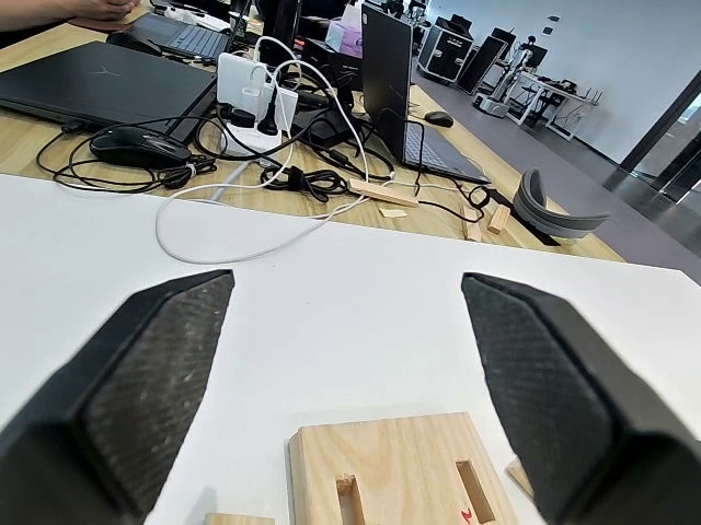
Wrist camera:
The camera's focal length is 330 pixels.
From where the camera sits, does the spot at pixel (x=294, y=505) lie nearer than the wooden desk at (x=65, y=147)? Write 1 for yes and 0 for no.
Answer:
1
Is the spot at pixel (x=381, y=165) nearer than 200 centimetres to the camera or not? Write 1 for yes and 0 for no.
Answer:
1
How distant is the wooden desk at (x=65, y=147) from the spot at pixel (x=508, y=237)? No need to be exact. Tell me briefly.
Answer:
roughly 68 centimetres
